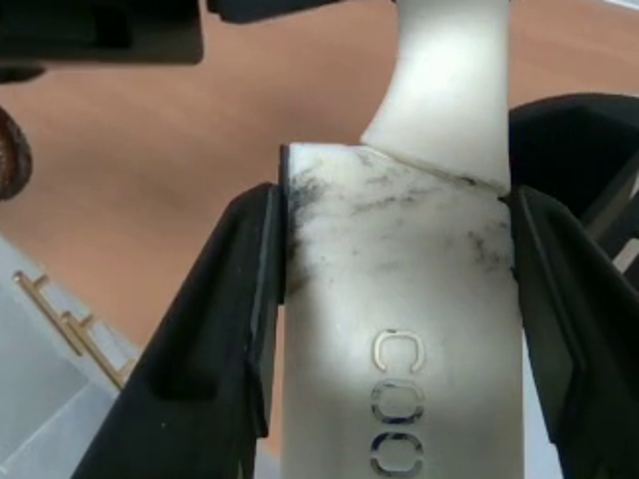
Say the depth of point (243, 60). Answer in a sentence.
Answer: The camera's distance to point (243, 60) comes out to 30.9 inches.
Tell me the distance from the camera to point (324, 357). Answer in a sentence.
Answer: Along the camera's viewing axis, point (324, 357) is 4.6 inches out.
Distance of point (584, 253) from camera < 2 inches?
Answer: No.
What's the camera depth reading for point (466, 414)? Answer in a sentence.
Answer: Point (466, 414) sits 4.5 inches from the camera.
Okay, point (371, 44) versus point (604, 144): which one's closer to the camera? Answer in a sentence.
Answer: Of point (371, 44) and point (604, 144), nearest the camera position is point (604, 144).
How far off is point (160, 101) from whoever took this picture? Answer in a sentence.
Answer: The depth of point (160, 101) is 29.3 inches.
